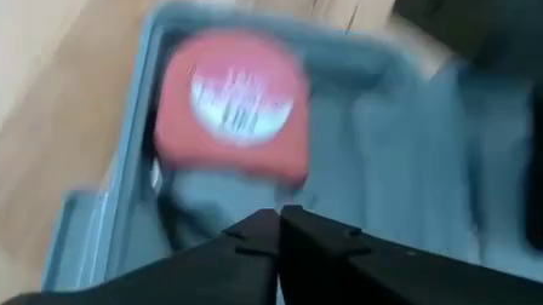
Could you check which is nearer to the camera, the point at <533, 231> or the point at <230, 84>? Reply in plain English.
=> Comparing how far the point at <533, 231> and the point at <230, 84> are from the camera, the nearer is the point at <230, 84>.
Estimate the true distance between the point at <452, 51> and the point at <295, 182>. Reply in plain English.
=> A straight line from the point at <452, 51> to the point at <295, 182> would be 7.0 centimeters long.
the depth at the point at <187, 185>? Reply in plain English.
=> From where the picture was taken, the point at <187, 185> is about 13.7 centimeters away.
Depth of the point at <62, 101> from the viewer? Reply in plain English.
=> In this image, the depth of the point at <62, 101> is roughly 15.7 centimeters.
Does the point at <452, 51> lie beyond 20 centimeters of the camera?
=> No.
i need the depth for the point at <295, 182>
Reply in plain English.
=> The point at <295, 182> is at a depth of 14.4 centimeters.
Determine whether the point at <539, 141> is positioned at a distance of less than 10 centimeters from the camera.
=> No.
